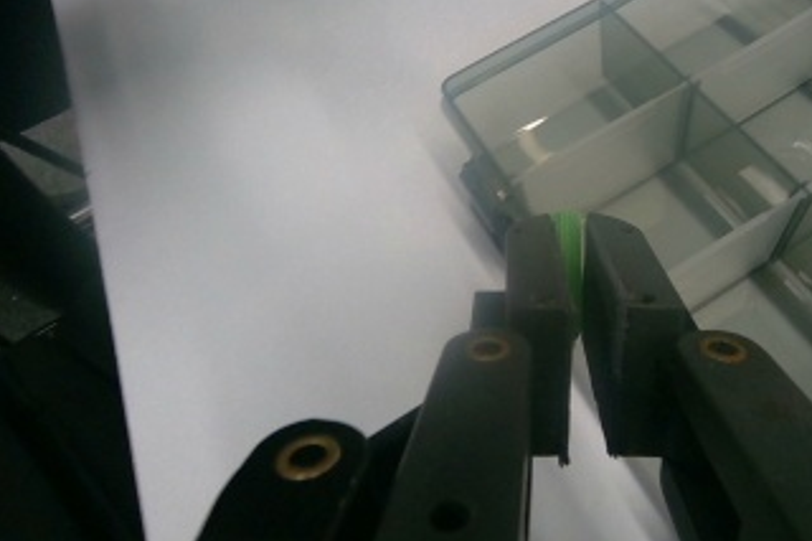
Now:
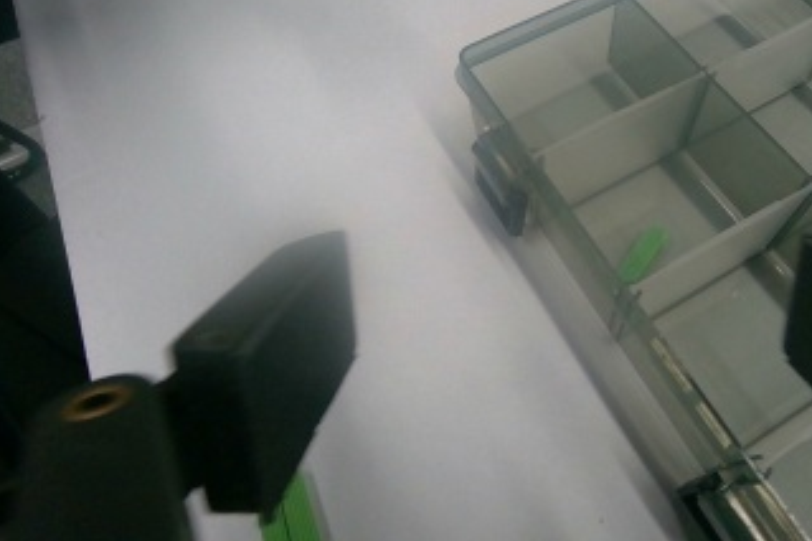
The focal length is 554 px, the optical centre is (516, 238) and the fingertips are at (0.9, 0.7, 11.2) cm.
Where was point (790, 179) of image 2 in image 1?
[781, 187]
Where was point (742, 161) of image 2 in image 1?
[736, 169]
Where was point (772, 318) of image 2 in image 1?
[783, 335]
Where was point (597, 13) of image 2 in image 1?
[581, 30]
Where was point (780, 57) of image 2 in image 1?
[775, 56]
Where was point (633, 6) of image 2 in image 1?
[616, 20]
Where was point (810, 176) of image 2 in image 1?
[800, 183]
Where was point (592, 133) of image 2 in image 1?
[572, 155]
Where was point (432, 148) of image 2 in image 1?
[432, 176]
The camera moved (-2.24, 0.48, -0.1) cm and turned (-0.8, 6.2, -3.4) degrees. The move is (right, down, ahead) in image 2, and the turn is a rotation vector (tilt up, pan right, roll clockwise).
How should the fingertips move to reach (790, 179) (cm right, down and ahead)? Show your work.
Match in image 1: (781, 187)
Lens distortion: small
Without the rotation = (781, 187) rotated by (0.8, -6.2, 3.4) degrees = (714, 195)
Shift in x = 714 − 790 = -76 px
Pixels from centre = 714 − 516 = 198 px
Depth = (focal length × move right − pixels from centre × move ahead) ÷ shift = (554 × (-2.24) − 198 × (-0.1)) ÷ (-76) = (-1240.96 − (-19.8)) ÷ (-76) = -1221.16 ÷ (-76) = 16.1 cm
Right of the camera = (x − centre x) × depth ÷ focal length = (790 − 516) × 16.1 ÷ 554 = 8.0 cm
Down from the camera = (y − centre y) × depth ÷ focal length = (179 − 238) × 16.1 ÷ 554 = -1.7 cm
From the fingertips = (right, down, depth) − fingertips = (8.0, -1.7, 16.1) − (0.9, 0.7, 11.2) = (7.1, -2.4, 4.9) cm
If I closed now, would that point be between the fingertips? no
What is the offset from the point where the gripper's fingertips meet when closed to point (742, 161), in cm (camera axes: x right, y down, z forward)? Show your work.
Match in image 1: (736, 169)
Lens distortion: small
Without the rotation = (736, 169) rotated by (0.8, -6.2, 3.4) degrees = (673, 175)
Shift in x = 673 − 742 = -69 px
Pixels from centre = 673 − 516 = 157 px
Depth = (focal length × move right − pixels from centre × move ahead) ÷ shift = (554 × (-2.24) − 157 × (-0.1)) ÷ (-69) = (-1240.96 − (-15.7)) ÷ (-69) = -1225.26 ÷ (-69) = 17.8 cm
Right of the camera = (x − centre x) × depth ÷ focal length = (742 − 516) × 17.8 ÷ 554 = 7.3 cm
Down from the camera = (y − centre y) × depth ÷ focal length = (161 − 238) × 17.8 ÷ 554 = -2.5 cm
From the fingertips = (right, down, depth) − fingertips = (7.3, -2.5, 17.8) − (0.9, 0.7, 11.2) = (6.4, -3.2, 6.6) cm
If I closed now, would that point be between the fingertips? no
